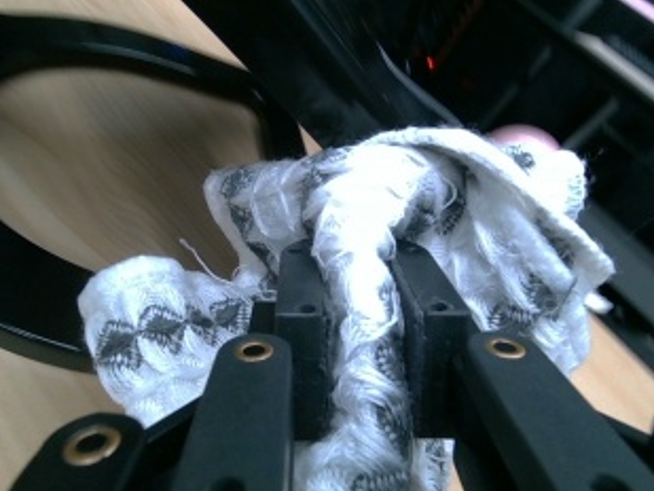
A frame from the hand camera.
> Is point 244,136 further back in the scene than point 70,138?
Yes.
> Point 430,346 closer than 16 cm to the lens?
Yes.
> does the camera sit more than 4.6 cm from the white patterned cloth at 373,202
Yes.
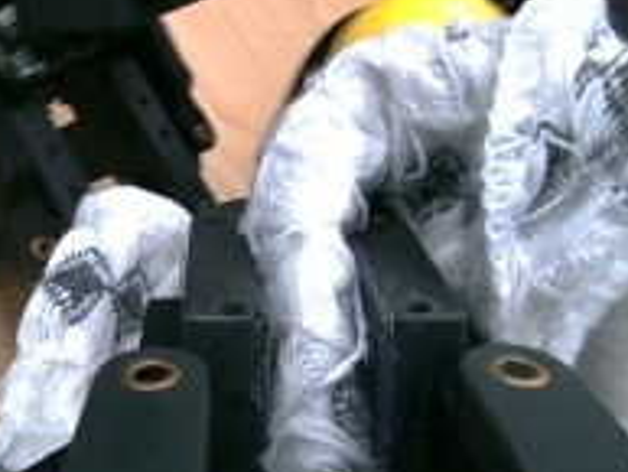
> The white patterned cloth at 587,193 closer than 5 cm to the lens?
No.
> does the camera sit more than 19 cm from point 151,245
No.
